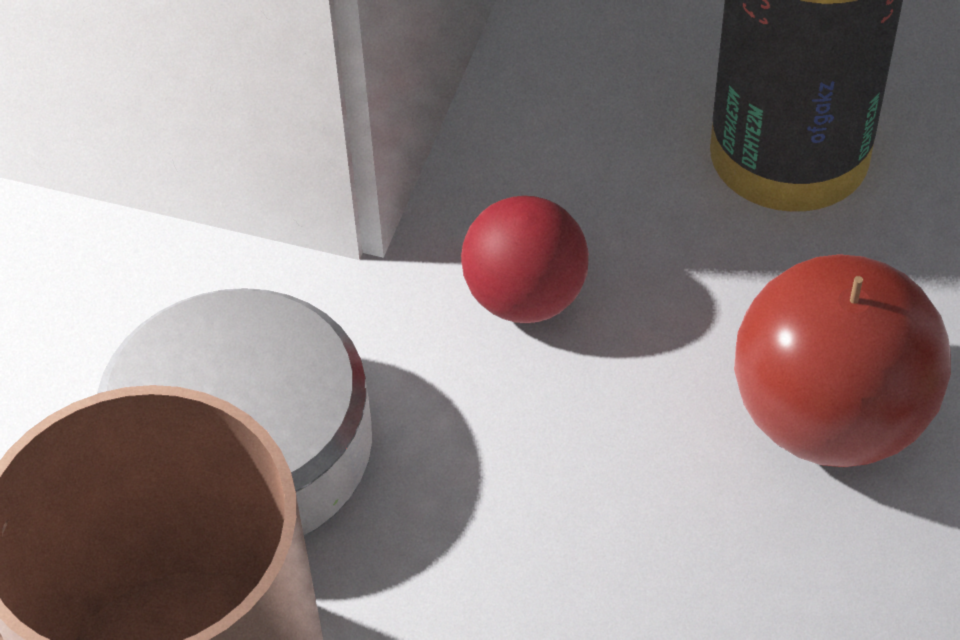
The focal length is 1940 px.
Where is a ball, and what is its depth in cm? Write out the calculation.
Pixel: (525, 259)
Opposite edges: (461, 259), (588, 259)
Span in pixels = 588 - 461 = 127 px
True span ≈ 4.2 cm
Depth = focal length × true span / span in pixels = 1940 × 4.2 / 127 = 64.2 cm
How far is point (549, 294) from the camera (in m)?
0.636
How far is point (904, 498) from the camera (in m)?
0.617
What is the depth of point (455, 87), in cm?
72.7
